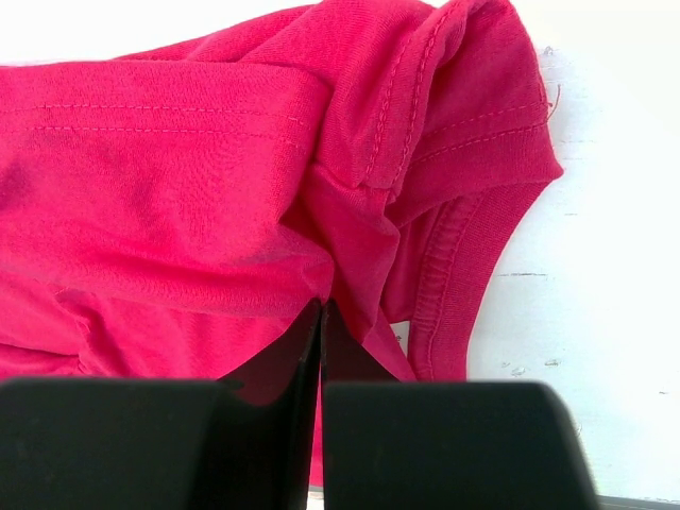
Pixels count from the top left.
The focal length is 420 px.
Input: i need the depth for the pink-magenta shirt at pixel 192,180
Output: 13.2 cm
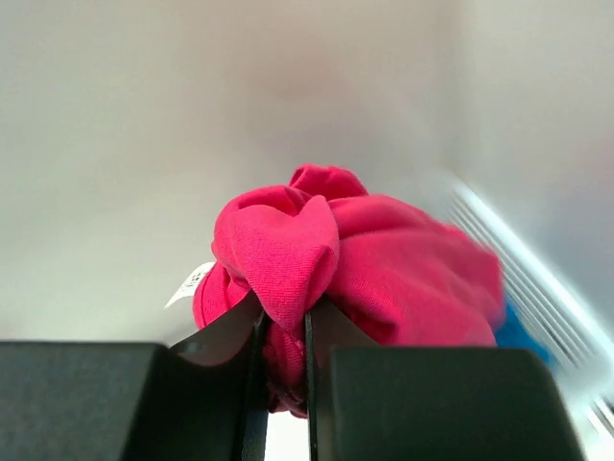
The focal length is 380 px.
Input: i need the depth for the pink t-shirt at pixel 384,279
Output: 11.6 cm
